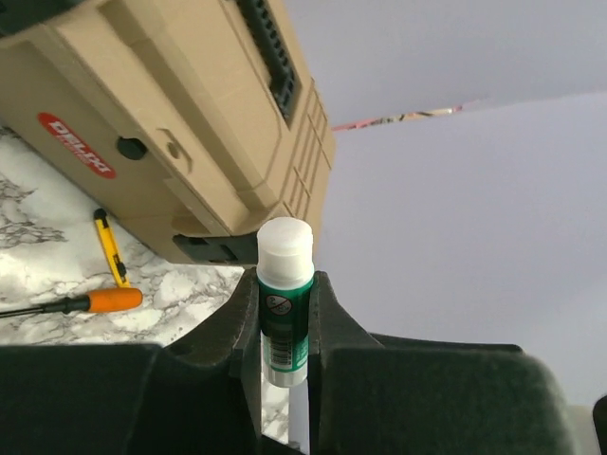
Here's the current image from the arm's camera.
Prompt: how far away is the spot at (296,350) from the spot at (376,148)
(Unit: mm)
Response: Approx. 866 mm

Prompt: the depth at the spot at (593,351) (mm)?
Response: Approx. 656 mm

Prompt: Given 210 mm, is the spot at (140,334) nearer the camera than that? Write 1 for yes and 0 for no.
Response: 0

